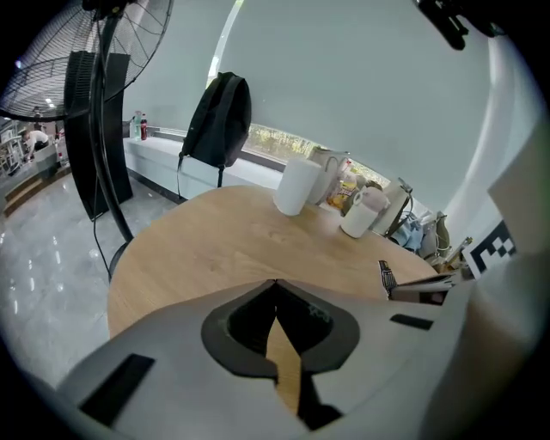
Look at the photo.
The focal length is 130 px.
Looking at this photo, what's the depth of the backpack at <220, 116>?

~0.439m.

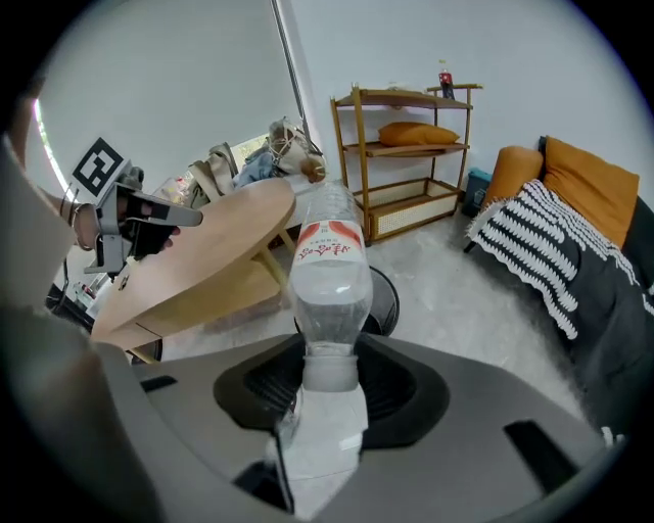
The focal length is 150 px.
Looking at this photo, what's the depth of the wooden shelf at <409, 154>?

~0.514m.

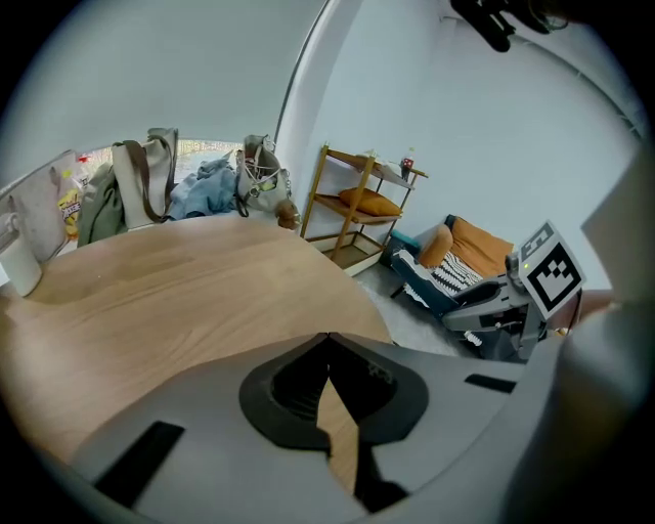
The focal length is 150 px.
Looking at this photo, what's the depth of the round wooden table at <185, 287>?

~0.160m.

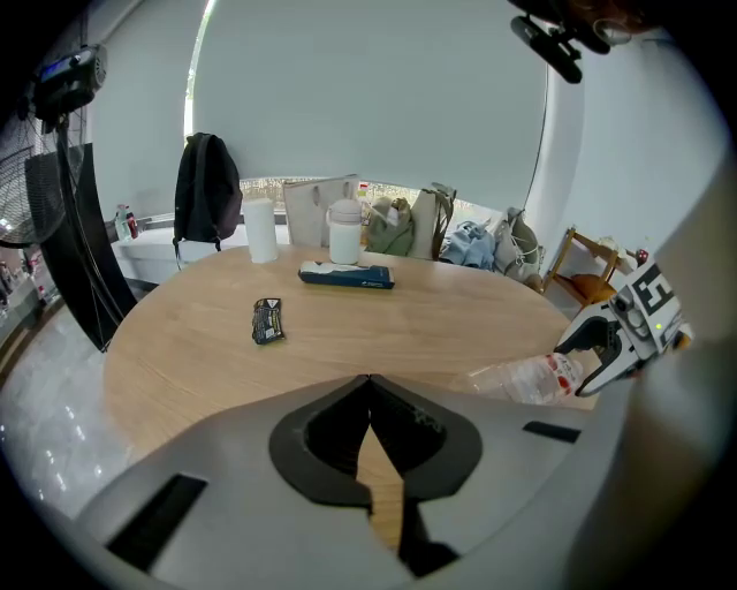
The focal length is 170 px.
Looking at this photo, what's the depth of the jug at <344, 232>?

~0.335m.

